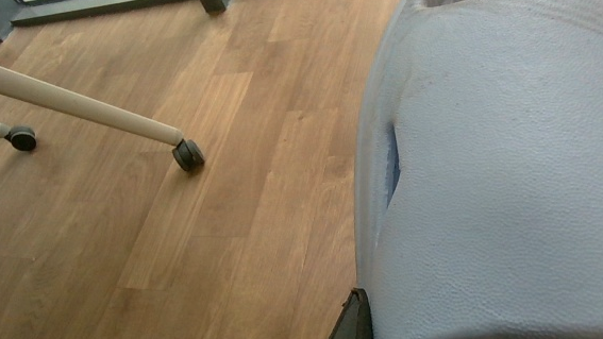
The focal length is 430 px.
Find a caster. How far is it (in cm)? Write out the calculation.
Pixel: (188, 155)
Opposite edges: (179, 143), (197, 167)
Apparent size = √((197 - 179)² + (167 - 143)²) = 30 px
Physical size ≈ 5.5 cm
Distance from the camera = focal length · physical size / apparent size = 430 · 5.5 / 30 = 78.8 cm
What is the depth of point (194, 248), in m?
0.721
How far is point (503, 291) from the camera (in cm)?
6.3
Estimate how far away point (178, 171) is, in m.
0.842
